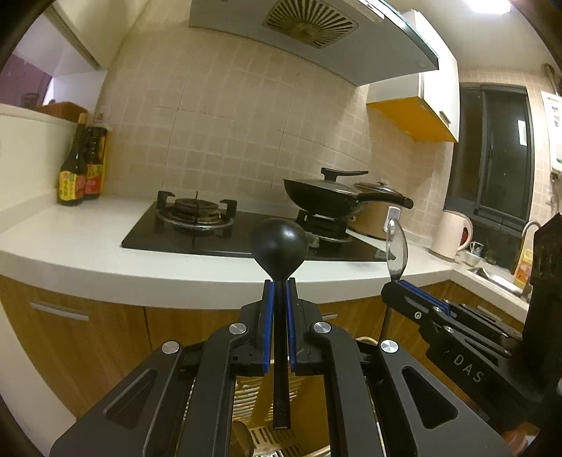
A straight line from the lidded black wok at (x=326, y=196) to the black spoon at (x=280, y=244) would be 0.52 m long.
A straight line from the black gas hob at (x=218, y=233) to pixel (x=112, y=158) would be 0.59 m long.
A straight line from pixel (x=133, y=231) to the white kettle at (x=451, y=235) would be 1.23 m long.
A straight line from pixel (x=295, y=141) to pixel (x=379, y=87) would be 0.60 m long.
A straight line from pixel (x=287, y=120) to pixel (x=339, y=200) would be 0.48 m long.
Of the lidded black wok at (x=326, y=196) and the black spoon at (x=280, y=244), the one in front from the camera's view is the black spoon.
